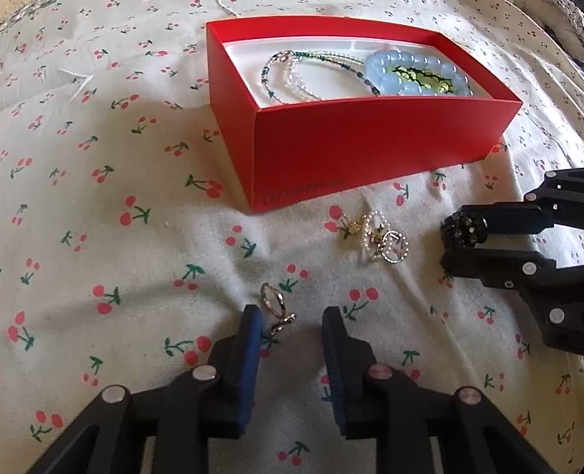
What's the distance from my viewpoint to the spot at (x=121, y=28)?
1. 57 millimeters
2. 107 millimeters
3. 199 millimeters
3. 199 millimeters

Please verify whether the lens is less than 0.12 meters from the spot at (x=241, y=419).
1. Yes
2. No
1. Yes

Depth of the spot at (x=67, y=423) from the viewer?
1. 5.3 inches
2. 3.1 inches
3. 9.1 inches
2. 3.1 inches

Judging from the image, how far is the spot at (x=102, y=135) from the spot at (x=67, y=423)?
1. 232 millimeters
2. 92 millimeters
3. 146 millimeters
3. 146 millimeters

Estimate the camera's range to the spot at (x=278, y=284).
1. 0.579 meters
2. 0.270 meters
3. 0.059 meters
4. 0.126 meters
4. 0.126 meters

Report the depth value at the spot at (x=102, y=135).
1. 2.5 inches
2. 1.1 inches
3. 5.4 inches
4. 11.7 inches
3. 5.4 inches

